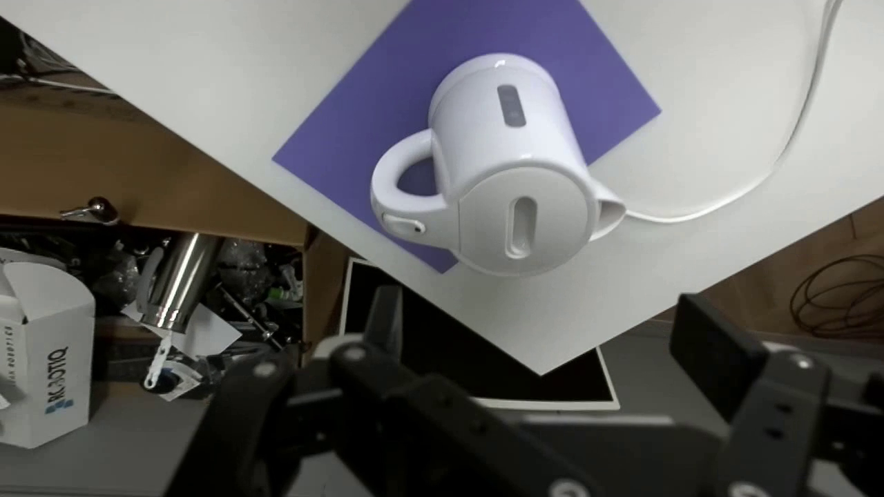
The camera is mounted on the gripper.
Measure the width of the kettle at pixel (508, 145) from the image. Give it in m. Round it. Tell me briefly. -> The kettle at pixel (508, 145) measures 0.17 m across.
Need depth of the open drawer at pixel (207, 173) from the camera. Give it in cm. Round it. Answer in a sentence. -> The open drawer at pixel (207, 173) sits 100 cm from the camera.
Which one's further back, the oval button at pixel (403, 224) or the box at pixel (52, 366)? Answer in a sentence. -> For the oval button at pixel (403, 224) versus the box at pixel (52, 366), the deeper object is the box.
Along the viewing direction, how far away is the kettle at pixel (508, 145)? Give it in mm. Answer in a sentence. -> In camera coordinates, the kettle at pixel (508, 145) has a depth of 366 mm.
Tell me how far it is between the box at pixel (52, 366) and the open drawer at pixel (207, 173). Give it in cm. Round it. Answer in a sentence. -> distance from the box at pixel (52, 366) to the open drawer at pixel (207, 173) is roughly 46 cm
